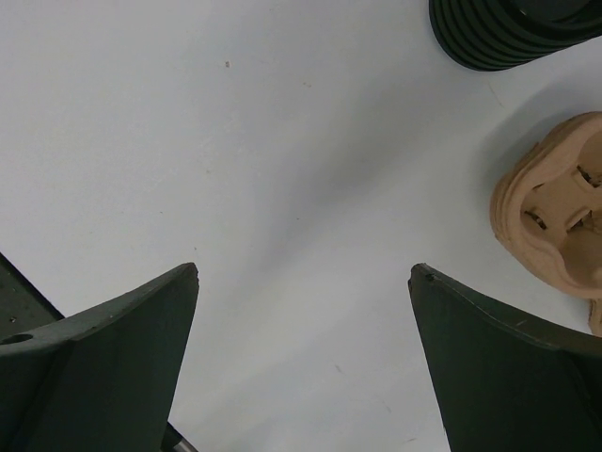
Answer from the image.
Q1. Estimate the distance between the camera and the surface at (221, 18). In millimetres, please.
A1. 260 mm

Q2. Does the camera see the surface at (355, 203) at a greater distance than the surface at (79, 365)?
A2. Yes

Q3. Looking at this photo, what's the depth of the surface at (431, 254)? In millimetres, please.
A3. 299 mm

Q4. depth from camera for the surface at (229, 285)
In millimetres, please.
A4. 310 mm

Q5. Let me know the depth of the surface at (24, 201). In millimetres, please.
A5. 296 mm

